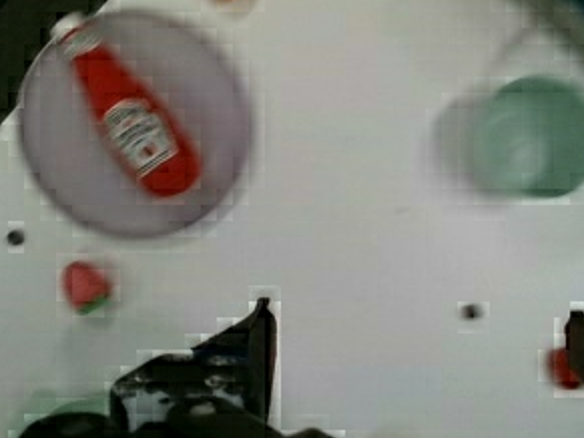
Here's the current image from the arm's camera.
Operator: Is the spot at (504, 173) at less than 100 centimeters from the camera? (Y/N)
Robot: Y
Operator: Depth estimate for the spot at (235, 364), please.
Robot: 12.1 centimeters
Operator: distance from camera to the spot at (296, 418)?
Robot: 66.7 centimeters
Operator: Find out if the spot at (207, 422) is farther than 23 centimeters from the camera
(Y/N)
Robot: N
Operator: Depth reading at the spot at (253, 324)?
Robot: 14.2 centimeters
Operator: Give me the range from the camera to the spot at (253, 420).
Robot: 10.1 centimeters
